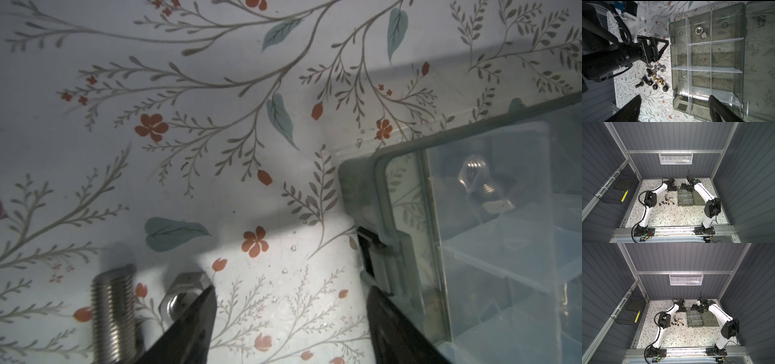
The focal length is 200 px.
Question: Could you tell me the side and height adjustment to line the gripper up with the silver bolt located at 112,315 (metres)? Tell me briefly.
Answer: 0.08m to the left and 0.01m down, then it's aligned.

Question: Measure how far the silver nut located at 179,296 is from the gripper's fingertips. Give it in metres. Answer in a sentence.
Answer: The gap is 0.06m.

